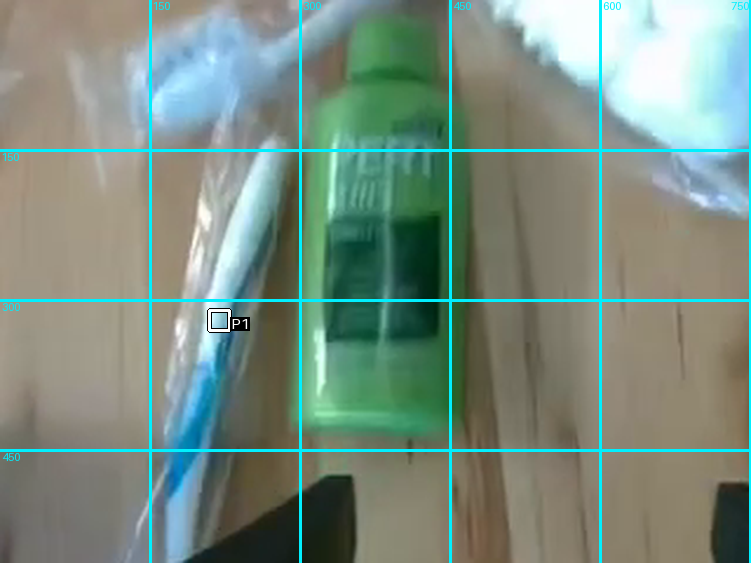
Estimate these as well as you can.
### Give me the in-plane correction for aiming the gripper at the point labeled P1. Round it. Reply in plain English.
Translate 7 centimeters to the left and 1 centimeter up.

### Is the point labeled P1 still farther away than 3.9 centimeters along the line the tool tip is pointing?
Yes.

